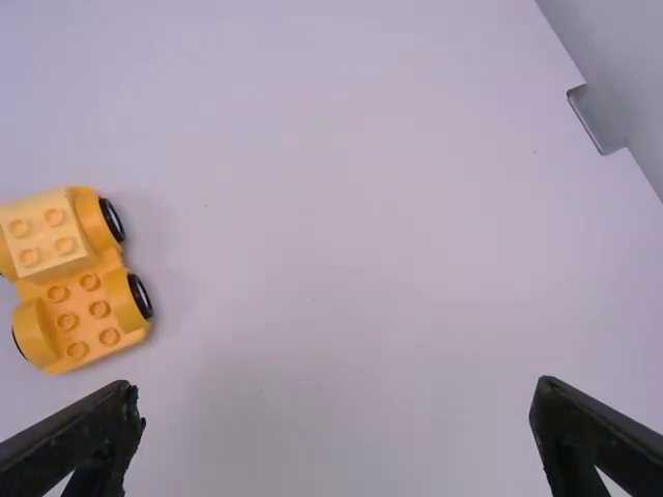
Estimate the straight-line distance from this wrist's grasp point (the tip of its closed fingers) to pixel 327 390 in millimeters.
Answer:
157

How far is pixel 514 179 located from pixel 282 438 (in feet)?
0.813

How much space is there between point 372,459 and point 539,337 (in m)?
0.143

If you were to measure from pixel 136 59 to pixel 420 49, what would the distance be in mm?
212

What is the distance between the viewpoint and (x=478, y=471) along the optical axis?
9.87 inches

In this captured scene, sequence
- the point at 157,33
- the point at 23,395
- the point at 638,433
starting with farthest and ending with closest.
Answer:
the point at 157,33, the point at 23,395, the point at 638,433

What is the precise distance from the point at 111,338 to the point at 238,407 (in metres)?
0.079

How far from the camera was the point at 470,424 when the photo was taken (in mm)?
257

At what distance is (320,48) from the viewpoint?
0.304 metres

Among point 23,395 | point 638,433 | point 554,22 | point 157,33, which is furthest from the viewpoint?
point 554,22

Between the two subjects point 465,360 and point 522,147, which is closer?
point 465,360

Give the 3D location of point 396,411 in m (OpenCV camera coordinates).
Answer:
(0.039, 0.097, 0.249)

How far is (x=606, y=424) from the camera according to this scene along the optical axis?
0.069 metres

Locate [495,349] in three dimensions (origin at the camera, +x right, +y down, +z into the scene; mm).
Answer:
(110, 65, 273)

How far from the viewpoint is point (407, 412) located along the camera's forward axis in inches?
9.87

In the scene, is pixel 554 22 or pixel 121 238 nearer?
pixel 121 238

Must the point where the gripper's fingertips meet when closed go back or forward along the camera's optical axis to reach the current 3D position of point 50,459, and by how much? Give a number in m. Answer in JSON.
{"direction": "back", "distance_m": 0.027}

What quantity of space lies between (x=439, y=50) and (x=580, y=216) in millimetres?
174

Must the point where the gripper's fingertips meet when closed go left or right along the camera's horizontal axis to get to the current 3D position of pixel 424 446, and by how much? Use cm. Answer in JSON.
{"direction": "right", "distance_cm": 5.5}

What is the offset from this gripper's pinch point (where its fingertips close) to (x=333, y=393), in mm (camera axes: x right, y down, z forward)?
(-1, 50, 149)

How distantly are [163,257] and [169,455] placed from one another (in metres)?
0.111

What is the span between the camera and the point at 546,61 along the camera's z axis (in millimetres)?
351

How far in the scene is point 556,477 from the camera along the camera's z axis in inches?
3.32

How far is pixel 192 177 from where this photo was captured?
25.9 cm

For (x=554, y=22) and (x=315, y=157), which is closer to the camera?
(x=315, y=157)

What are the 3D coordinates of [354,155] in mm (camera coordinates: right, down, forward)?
(16, -69, 287)

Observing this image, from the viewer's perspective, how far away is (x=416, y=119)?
1.004ft
